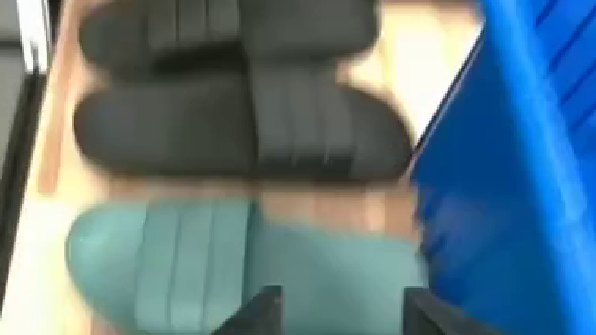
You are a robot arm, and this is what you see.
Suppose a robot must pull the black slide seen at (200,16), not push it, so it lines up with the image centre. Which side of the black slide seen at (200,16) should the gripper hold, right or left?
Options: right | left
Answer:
right
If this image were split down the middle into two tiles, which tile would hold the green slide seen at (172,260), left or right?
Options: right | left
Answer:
left
